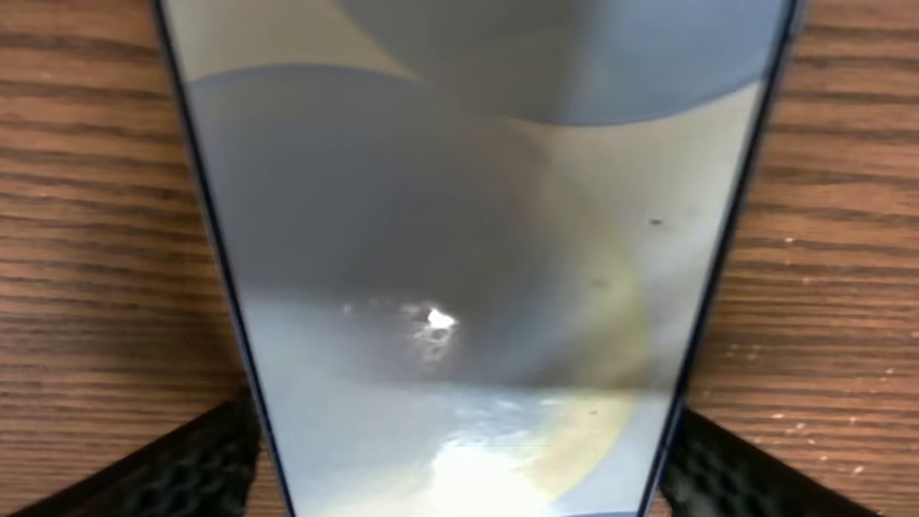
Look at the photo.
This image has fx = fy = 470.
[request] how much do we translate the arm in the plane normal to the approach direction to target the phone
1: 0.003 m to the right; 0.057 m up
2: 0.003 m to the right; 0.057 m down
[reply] 1
